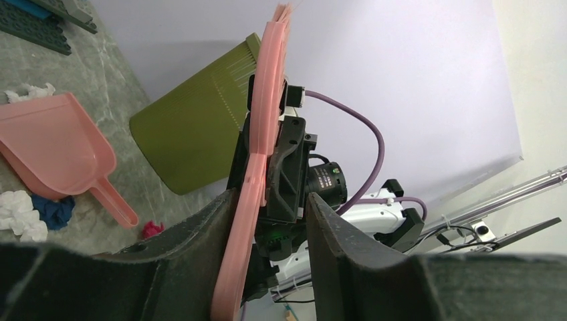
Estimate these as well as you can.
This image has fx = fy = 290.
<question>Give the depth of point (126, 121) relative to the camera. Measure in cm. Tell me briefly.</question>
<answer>The depth of point (126, 121) is 57 centimetres.</answer>
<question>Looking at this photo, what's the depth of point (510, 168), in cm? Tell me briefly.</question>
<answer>The camera sees point (510, 168) at a depth of 78 centimetres.</answer>
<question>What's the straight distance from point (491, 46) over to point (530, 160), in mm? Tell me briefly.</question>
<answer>A string stretched from point (491, 46) to point (530, 160) would measure 332 millimetres.</answer>
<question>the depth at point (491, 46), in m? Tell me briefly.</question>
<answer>Along the camera's viewing axis, point (491, 46) is 0.69 metres out.</answer>
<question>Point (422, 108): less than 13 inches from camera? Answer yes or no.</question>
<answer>no</answer>
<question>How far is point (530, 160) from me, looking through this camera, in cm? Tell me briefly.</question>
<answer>Relative to the camera, point (530, 160) sits at a depth of 77 centimetres.</answer>
